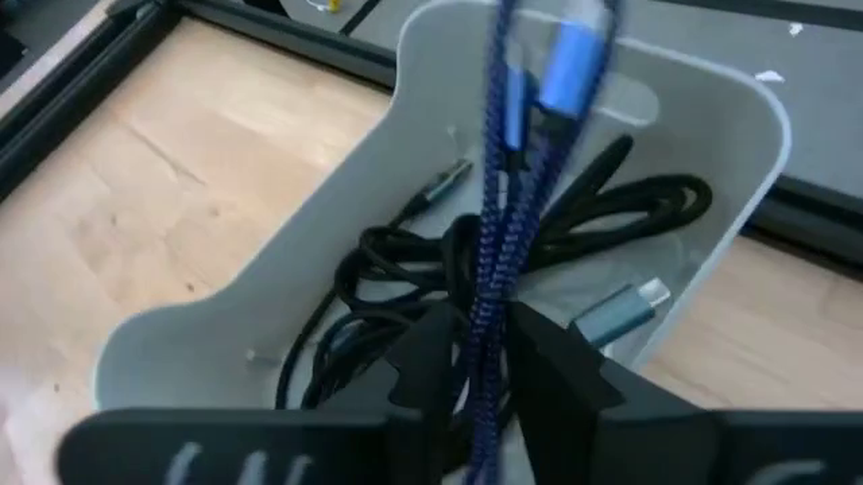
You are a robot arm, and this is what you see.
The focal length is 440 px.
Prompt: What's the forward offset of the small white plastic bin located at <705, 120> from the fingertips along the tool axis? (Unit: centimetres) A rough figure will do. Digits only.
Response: 4

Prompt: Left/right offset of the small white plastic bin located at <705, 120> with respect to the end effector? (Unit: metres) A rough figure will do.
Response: right: 0.07

